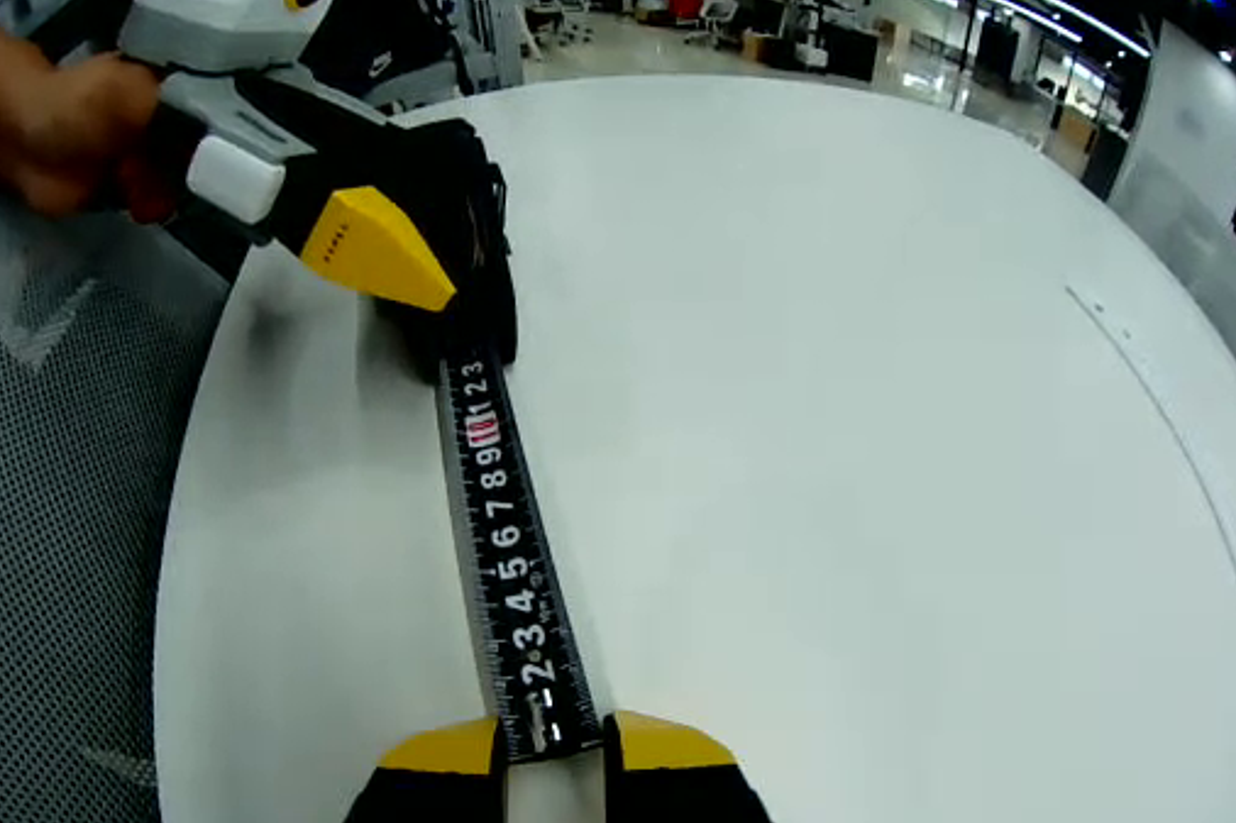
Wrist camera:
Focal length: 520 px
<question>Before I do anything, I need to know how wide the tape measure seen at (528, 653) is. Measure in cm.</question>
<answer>2.5</answer>
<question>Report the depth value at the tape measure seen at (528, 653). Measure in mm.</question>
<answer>126</answer>
